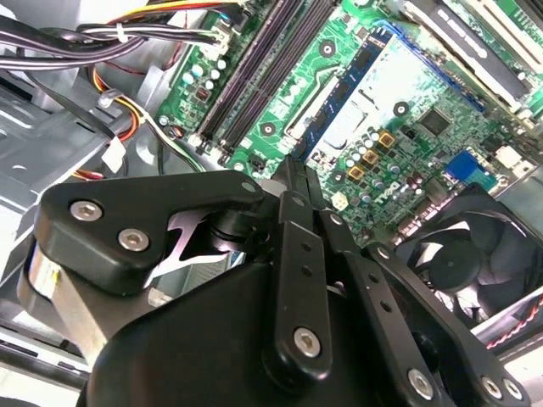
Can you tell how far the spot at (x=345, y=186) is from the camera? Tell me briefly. Depth: 0.30 m.
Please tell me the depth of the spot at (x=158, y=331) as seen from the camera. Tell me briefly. About 0.06 m from the camera.
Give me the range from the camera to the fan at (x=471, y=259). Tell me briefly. Estimated at 0.21 m.
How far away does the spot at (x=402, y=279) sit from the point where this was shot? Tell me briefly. Approximately 0.11 m.
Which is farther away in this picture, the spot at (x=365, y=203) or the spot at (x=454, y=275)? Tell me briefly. the spot at (x=365, y=203)
